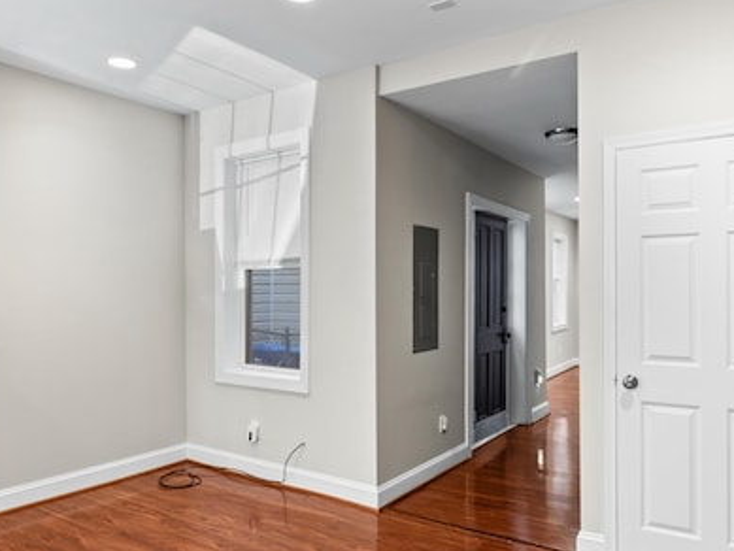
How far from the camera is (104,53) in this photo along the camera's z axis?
139 inches

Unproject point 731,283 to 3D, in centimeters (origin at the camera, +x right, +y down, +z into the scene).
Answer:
(158, 4, 263)

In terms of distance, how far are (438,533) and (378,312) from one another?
132 centimetres

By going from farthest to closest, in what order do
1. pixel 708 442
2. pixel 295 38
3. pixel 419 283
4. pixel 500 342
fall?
pixel 500 342 → pixel 419 283 → pixel 295 38 → pixel 708 442

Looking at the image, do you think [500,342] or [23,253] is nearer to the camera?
[23,253]

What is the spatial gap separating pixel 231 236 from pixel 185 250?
49 centimetres

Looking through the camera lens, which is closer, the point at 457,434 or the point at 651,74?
the point at 651,74

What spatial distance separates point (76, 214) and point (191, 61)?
1.30m

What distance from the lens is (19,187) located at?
12.3 feet

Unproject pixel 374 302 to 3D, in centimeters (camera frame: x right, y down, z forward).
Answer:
(5, 17, 376)

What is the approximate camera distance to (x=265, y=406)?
427 cm

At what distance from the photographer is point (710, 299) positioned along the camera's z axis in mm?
2672

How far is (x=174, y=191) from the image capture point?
470 centimetres

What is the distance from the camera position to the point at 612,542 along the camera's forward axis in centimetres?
287

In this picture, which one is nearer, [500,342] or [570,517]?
[570,517]

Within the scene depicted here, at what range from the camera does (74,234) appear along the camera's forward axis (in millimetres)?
4038

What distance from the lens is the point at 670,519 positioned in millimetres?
2737

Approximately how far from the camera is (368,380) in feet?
12.4

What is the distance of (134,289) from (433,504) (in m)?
2.57

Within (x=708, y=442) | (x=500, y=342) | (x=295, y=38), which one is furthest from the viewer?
(x=500, y=342)

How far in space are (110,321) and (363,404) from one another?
1893 mm

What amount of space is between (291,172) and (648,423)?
269cm

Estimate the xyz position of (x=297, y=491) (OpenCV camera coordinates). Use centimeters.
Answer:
(-46, 144, 401)
